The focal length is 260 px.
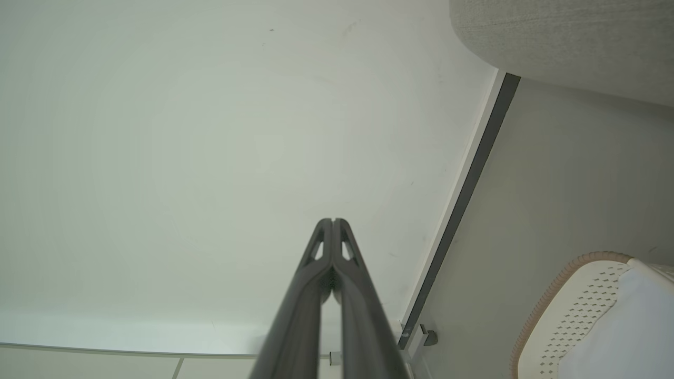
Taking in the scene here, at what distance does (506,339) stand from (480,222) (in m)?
0.308

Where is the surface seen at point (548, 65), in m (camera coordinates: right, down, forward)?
(0.211, -0.143, 0.242)

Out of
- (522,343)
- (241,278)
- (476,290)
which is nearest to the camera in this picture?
(522,343)

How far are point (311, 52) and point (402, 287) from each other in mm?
835

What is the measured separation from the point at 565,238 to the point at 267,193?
2.311ft

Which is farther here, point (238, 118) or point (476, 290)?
point (476, 290)

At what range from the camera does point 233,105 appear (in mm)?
608

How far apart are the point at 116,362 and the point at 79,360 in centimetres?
15.6

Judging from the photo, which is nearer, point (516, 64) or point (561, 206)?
point (516, 64)

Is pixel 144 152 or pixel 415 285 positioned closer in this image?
pixel 144 152

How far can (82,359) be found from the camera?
98.7 cm

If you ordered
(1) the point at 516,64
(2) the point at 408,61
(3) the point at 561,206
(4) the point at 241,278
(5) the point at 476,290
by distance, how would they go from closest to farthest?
(1) the point at 516,64, (3) the point at 561,206, (2) the point at 408,61, (5) the point at 476,290, (4) the point at 241,278

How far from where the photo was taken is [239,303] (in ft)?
3.220

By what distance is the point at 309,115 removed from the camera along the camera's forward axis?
63.0 cm

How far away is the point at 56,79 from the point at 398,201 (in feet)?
2.975

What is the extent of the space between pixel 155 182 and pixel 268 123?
36.6 centimetres

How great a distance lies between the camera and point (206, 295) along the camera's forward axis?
943 mm

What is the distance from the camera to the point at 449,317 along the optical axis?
0.862 meters

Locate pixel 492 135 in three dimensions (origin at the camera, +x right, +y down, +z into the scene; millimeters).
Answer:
(423, -202, 682)

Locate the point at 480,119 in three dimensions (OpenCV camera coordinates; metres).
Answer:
(0.374, -0.233, 0.654)

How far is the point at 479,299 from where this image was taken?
0.723m

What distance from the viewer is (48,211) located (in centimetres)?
71.1

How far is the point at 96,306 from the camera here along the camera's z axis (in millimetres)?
935
